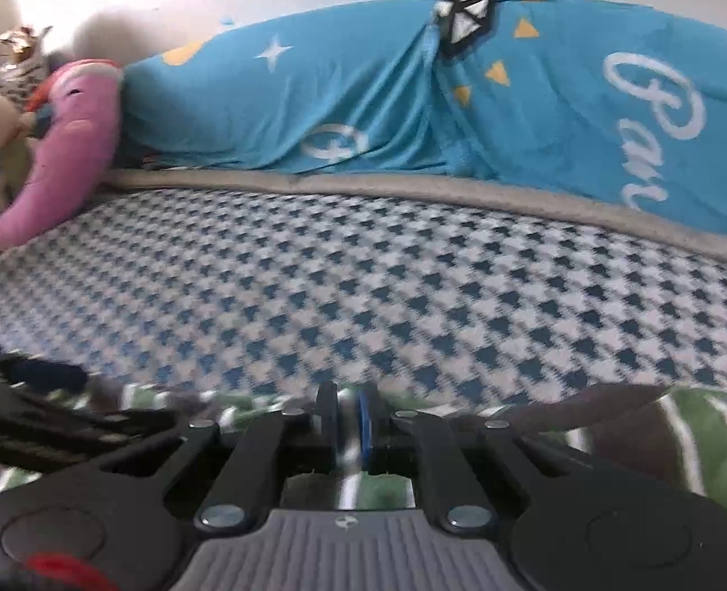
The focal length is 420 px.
How far is it from the blue blanket at (x=398, y=91) over to the surface at (x=383, y=461)? Round it. I'd say 13 inches.
Where along the depth axis is the blue blanket at (x=398, y=91), counting from the camera? Round it. The depth is 13 inches.
From the camera, how far is the surface at (x=206, y=443)? Round it. Estimated at 3 inches.
